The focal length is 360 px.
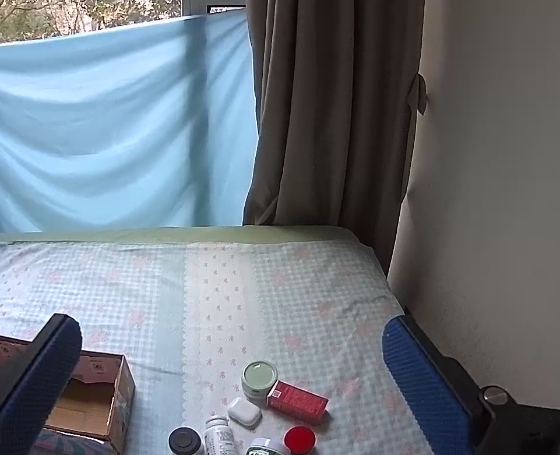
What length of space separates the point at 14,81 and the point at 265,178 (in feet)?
3.054

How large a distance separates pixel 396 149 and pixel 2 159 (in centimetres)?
136.9

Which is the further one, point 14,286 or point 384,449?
point 14,286

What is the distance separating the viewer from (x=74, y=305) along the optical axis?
0.753m

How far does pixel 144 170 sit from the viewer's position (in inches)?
45.75

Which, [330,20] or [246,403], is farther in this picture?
[330,20]

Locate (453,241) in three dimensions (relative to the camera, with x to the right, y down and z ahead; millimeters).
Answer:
(457, 38, 861)

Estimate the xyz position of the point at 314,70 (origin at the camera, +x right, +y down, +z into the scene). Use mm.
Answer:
(97, -397, 850)

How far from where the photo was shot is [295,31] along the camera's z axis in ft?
2.613

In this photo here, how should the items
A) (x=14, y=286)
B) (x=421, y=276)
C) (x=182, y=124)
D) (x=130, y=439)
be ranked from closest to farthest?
(x=130, y=439)
(x=14, y=286)
(x=421, y=276)
(x=182, y=124)

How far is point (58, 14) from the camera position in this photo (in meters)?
0.848

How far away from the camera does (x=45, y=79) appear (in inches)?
36.15

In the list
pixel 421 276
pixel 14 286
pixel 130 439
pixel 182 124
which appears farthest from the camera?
pixel 182 124

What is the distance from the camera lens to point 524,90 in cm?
56.5

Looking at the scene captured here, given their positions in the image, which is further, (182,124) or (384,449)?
(182,124)

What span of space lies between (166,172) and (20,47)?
27.55 inches

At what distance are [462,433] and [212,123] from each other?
1.155 metres

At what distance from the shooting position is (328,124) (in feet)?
3.180

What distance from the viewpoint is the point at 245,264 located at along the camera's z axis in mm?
939

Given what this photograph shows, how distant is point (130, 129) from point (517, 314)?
121.2 centimetres

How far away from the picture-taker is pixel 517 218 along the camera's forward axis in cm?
62.9

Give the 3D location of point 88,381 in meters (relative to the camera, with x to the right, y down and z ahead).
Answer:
(-0.366, 0.311, 0.582)

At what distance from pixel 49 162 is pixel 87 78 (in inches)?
13.63
